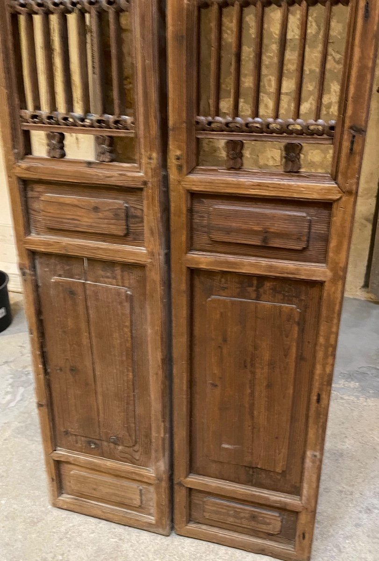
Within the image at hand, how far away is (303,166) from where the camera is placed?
2.36 m

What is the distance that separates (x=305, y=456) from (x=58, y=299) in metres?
0.81

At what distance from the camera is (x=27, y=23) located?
1109mm

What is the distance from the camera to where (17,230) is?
4.21 ft

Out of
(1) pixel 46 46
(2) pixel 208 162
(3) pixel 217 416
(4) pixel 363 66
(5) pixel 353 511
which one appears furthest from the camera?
(2) pixel 208 162

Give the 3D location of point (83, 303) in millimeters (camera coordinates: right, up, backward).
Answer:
(-293, -63, -1316)

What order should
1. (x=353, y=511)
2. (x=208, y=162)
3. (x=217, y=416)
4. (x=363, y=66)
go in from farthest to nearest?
(x=208, y=162) → (x=353, y=511) → (x=217, y=416) → (x=363, y=66)

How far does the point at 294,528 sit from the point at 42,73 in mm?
2269

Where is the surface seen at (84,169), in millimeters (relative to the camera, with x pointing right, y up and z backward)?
(-259, 272, -1165)

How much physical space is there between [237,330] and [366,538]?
33.5 inches

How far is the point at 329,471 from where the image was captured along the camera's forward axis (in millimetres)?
1775

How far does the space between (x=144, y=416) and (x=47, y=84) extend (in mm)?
923

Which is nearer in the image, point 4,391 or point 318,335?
point 318,335

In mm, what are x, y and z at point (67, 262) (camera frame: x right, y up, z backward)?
(-332, 49, -1294)

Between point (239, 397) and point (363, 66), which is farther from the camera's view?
point (239, 397)

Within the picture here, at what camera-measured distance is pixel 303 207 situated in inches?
42.6

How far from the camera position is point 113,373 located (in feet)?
4.48

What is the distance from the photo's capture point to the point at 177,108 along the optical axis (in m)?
1.07

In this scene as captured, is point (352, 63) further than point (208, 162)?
No

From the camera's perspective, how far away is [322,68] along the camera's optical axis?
3.27 ft

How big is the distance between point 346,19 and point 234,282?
148cm

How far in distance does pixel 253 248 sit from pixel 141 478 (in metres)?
0.80

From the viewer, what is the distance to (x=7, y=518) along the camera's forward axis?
1546mm
